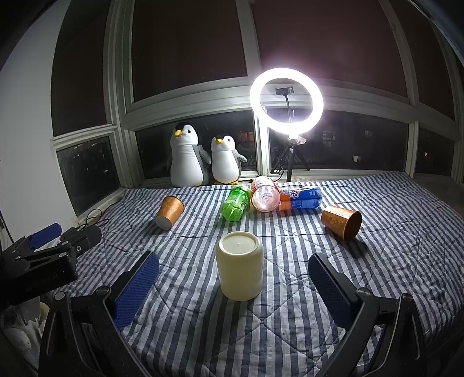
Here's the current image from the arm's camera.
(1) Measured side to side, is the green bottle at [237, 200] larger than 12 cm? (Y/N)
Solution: N
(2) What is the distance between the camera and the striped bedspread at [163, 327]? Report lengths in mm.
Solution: Roughly 219 mm from the viewpoint.
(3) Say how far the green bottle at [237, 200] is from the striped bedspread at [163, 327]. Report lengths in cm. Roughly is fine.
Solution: Estimated: 36 cm.
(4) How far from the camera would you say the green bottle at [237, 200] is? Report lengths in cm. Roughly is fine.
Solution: That's 49 cm.
